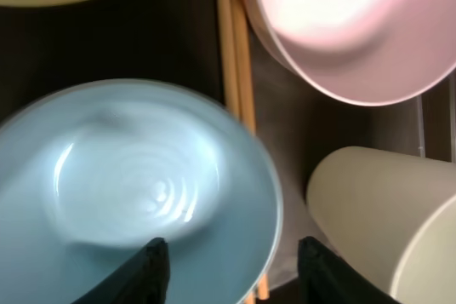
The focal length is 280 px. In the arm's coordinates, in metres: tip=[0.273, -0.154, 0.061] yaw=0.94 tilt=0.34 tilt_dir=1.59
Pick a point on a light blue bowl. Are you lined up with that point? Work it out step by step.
Light blue bowl: pixel (123, 164)
Spot straight below the gripper: (198, 184)
Offset right in the image ~ -0.039 m
Offset up in the image ~ 0.014 m
Image right, in the arm's axes = (cos(yaw), sin(yaw)) = (cos(0.94), sin(0.94)) = (0.590, 0.808)
Image up, in the arm's axes = (-sin(yaw), cos(yaw)) = (-0.808, 0.590)
Move = offset right * image right + offset up * image up = -0.039 * (0.590, 0.808) + 0.014 * (-0.808, 0.590) = (-0.034, -0.023) m
New position = tip + move = (0.273, -0.154) + (-0.034, -0.023) = (0.239, -0.177) m
Length of the move = sqrt((-0.034)**2 + (-0.023)**2) = 0.041 m
Lined up (within 0.02 m)? 0.041 >= 0.02, so no
